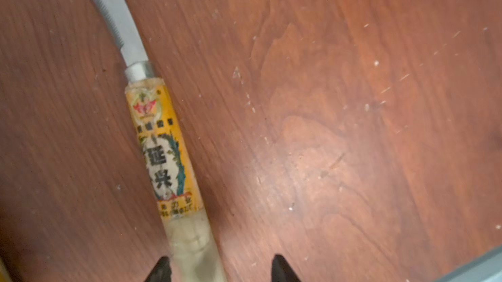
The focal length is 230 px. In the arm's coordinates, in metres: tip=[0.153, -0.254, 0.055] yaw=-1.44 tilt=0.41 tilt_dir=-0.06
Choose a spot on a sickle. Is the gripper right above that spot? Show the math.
Sickle: at (164, 153)
Where the gripper would land: (217, 218)
Error right in the picture ≈ -0.027 m
Error up in the picture ≈ 0.041 m
Picture right, in the arm's axes = (cos(yaw), sin(yaw)) = (cos(-1.44), sin(-1.44)) = (0.130, -0.991)
Picture up, in the arm's axes = (-sin(yaw), cos(yaw)) = (0.991, 0.130)
Move = error right · picture right + error up · picture up = -0.027 · (0.130, -0.991) + 0.041 · (0.991, 0.130) = (0.037, 0.032) m
Goal = tip + move = (0.153, -0.254) + (0.037, 0.032) = (0.190, -0.222) m
Distance to move = √(0.037² + 0.032²) = 0.049 m
Lined up (within 0.02 m)? 0.049 ≥ 0.02, so no
